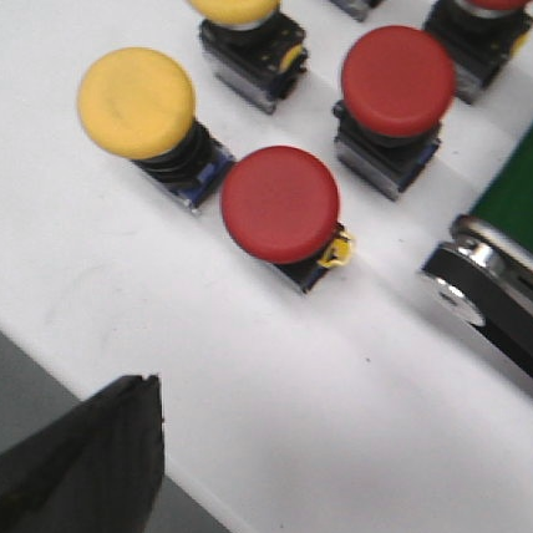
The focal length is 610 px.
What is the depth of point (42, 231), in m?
0.265
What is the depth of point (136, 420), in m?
0.099
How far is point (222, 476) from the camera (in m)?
0.248
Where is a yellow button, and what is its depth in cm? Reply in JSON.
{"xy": [136, 100], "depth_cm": 19.9}
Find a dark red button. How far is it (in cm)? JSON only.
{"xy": [396, 80], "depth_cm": 20.0}
